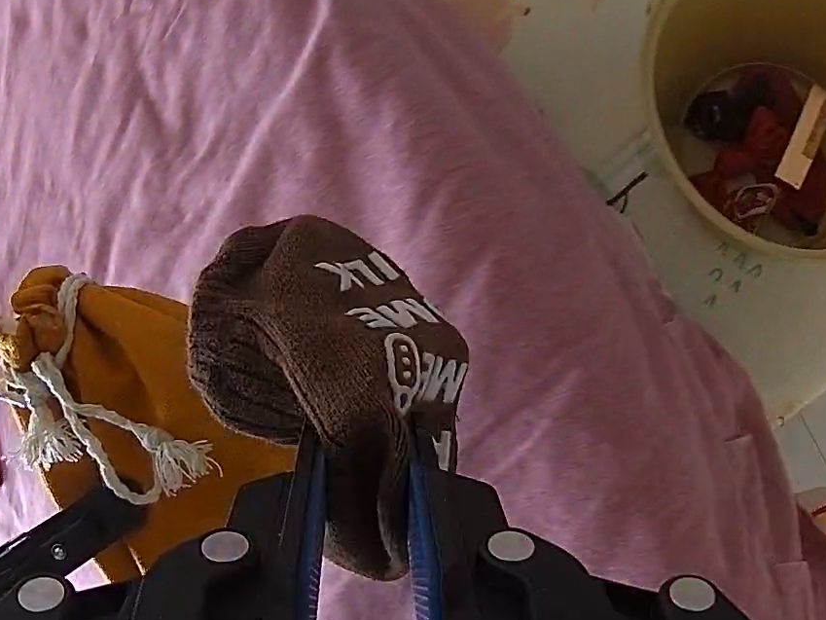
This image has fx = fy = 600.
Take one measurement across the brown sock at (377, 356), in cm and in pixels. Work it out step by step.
Real span ≈ 4.7 cm
Opposite edges: (273, 440), (435, 310)
Apparent span = √((435 - 273)² + (440 - 310)²) = 208 px
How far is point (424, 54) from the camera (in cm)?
30.8
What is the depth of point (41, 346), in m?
0.181
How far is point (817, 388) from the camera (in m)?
0.546
